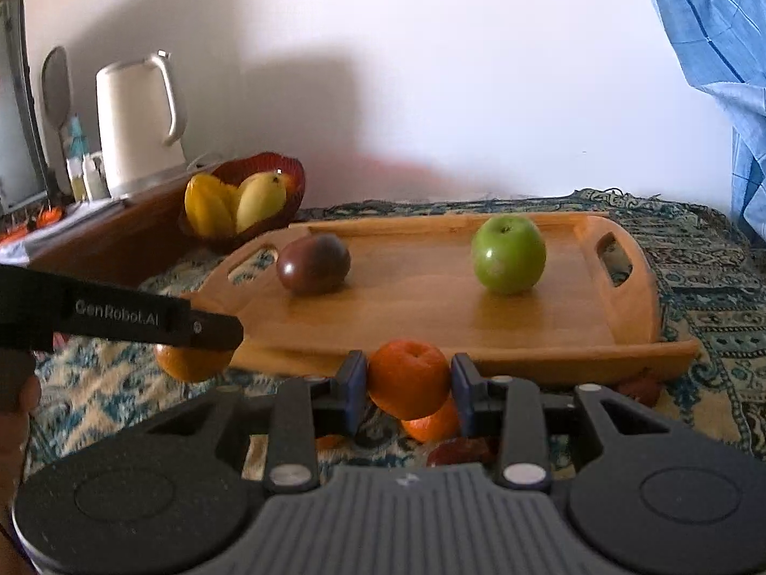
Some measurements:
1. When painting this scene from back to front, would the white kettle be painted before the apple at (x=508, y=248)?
yes
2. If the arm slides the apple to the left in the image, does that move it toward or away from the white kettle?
toward
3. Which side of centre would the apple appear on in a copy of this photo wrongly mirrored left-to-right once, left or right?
left
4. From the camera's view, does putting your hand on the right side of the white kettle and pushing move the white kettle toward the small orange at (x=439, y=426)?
no
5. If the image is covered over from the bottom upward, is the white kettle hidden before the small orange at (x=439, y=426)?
no
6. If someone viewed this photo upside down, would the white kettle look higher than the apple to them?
no
